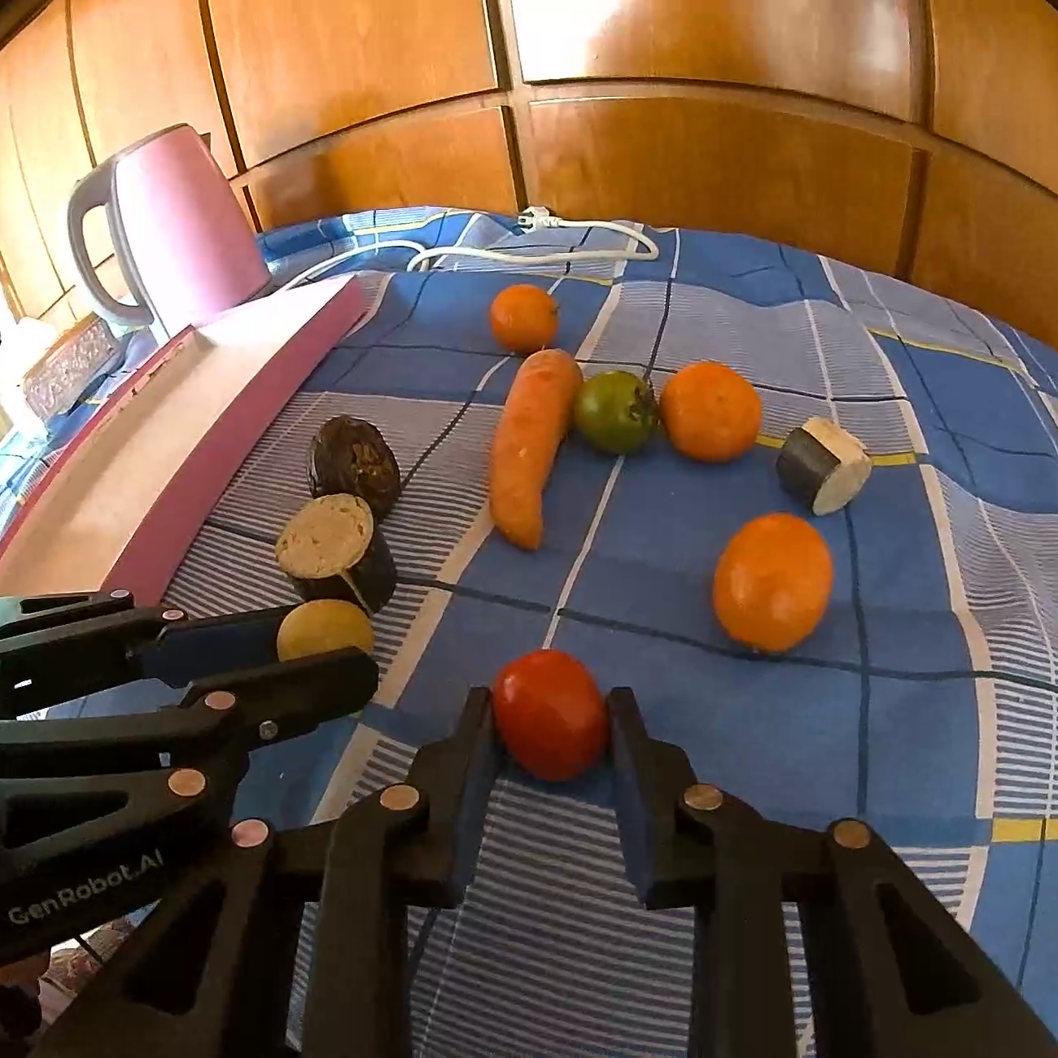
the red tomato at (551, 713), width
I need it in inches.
1.0 in
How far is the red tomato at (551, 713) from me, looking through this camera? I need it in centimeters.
10.3 cm
